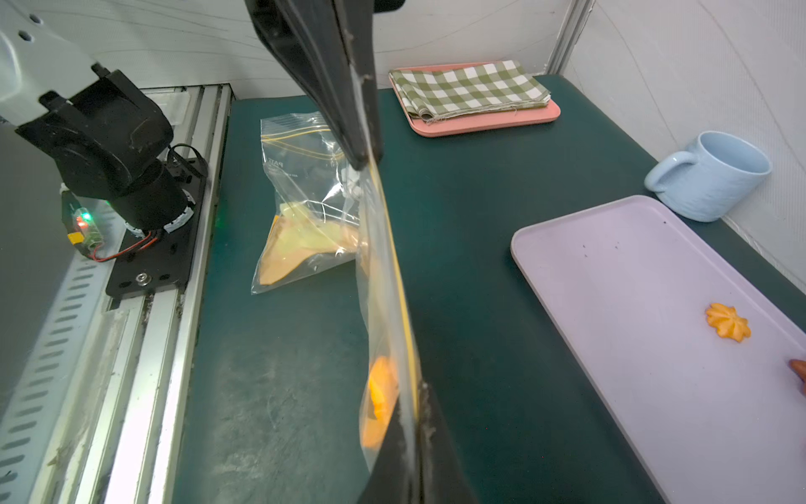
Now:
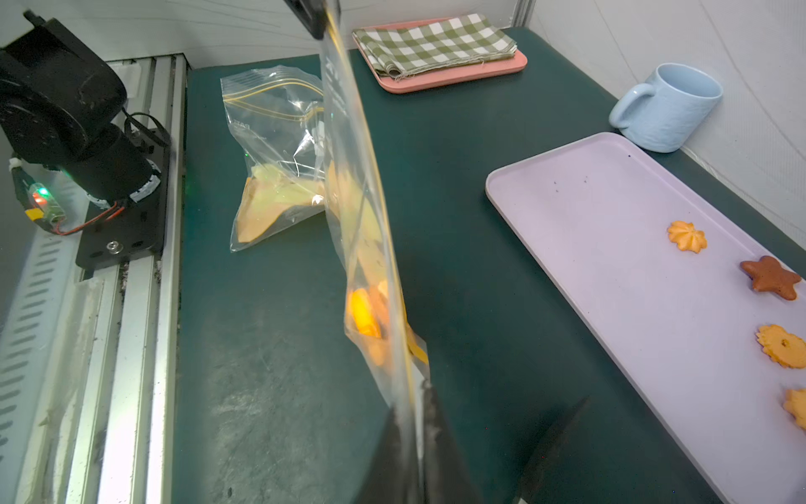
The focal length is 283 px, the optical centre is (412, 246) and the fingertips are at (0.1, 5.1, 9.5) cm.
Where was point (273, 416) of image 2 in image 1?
[273, 482]
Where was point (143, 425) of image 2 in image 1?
[145, 476]
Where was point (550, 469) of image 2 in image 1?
out of view
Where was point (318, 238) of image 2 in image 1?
[339, 286]
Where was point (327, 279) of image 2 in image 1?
[342, 332]
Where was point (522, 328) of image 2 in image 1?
[540, 410]
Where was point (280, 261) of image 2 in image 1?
[298, 308]
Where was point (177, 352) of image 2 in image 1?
[188, 395]
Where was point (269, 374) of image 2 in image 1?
[274, 434]
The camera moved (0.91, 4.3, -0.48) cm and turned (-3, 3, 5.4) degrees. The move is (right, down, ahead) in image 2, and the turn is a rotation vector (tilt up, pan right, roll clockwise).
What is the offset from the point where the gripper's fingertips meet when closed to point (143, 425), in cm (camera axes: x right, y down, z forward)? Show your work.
Match in image 1: (145, 476)
Lens distortion: small
With the camera's turn undone = (145, 476) rotated by (3, -3, -5.4) degrees = (151, 487)
Parallax in y = 487 - 425 = 62 px
Pixels from centre = 487 - 246 = 241 px
Depth = (focal length * move down - pixels from centre * move ahead) / parallax = (283 * 4.3 - 241 * (-0.48)) / 62 = (1216.9 - (-115.68)) / 62 = 1332.58 / 62 = 21.5 cm
Right of the camera ~ -20.5 cm
Down from the camera ~ 12.7 cm
From the fingertips = (right, down, depth) - fingertips = (-20.5, 12.7, 21.5) - (0.1, 5.1, 9.5) = (-20.6, 7.6, 12.0) cm
Between the fingers? no
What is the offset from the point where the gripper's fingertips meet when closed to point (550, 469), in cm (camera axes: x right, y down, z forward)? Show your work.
Match in image 1: out of view, so can't triangulate
Estimated depth ~ 22.7 cm
Right of the camera ~ 11.0 cm
Down from the camera ~ 16.7 cm
From the fingertips = (right, down, depth) - fingertips = (11.0, 16.7, 22.7) - (0.1, 5.1, 9.5) = (10.9, 11.6, 13.2) cm
Between the fingers? no
